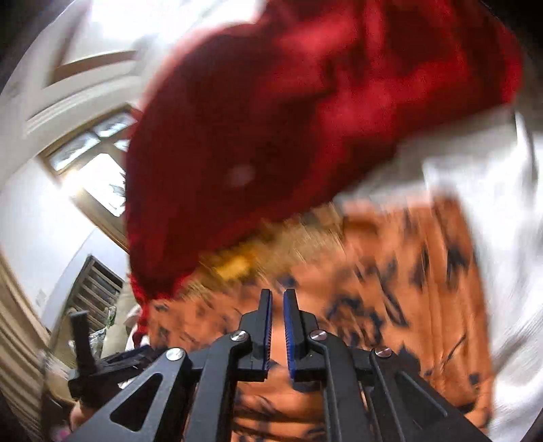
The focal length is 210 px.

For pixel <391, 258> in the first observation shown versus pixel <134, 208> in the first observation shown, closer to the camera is pixel <391, 258> in the first observation shown.
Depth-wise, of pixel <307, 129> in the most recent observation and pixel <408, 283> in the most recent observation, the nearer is pixel <408, 283> in the most recent observation.
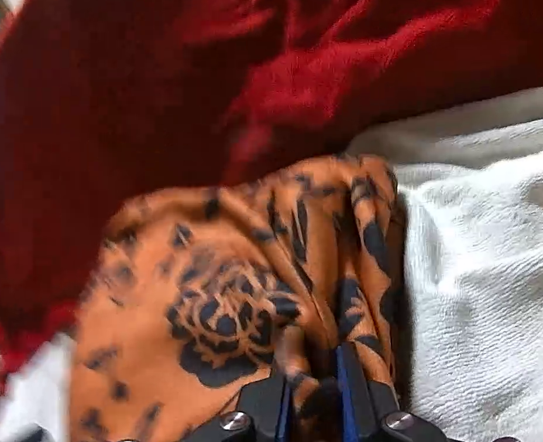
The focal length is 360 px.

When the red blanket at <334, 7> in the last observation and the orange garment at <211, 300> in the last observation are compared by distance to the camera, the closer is the orange garment.
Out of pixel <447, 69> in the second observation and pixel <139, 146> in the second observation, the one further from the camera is pixel <139, 146> in the second observation.
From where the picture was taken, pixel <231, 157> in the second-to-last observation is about 31.3 cm away.
